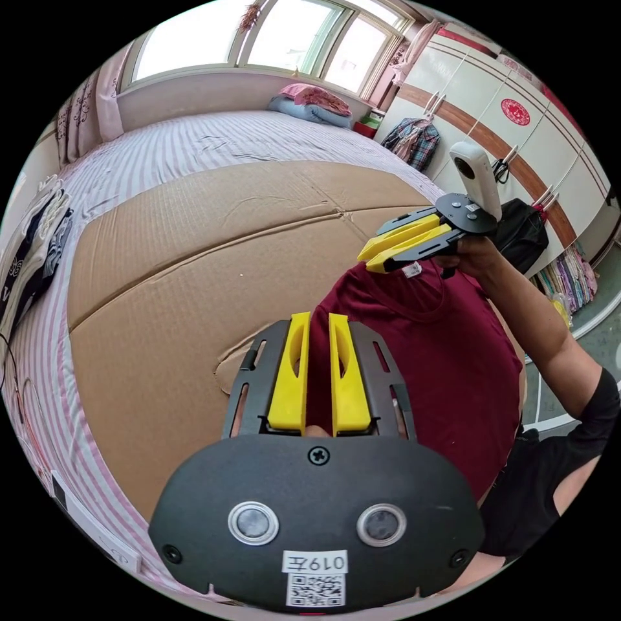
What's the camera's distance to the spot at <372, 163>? 84.9 cm
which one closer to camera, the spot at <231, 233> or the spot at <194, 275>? the spot at <194, 275>
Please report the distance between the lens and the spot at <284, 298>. 25.9 cm
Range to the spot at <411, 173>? 110.3 cm
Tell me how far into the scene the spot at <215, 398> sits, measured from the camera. 17.7 cm
